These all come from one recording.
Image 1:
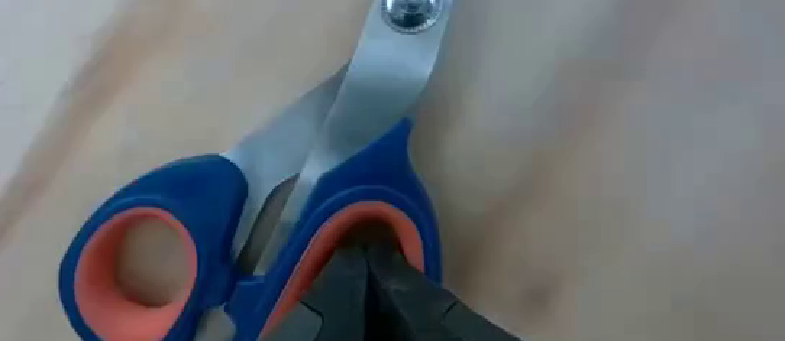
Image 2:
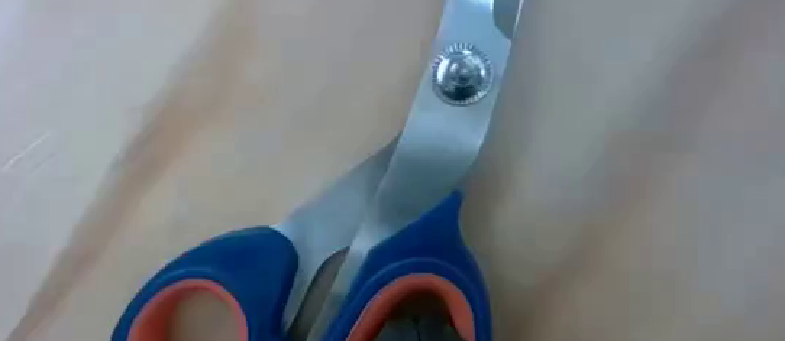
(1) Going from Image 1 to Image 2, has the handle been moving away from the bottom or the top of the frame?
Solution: The top
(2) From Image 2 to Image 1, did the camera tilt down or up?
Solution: Down
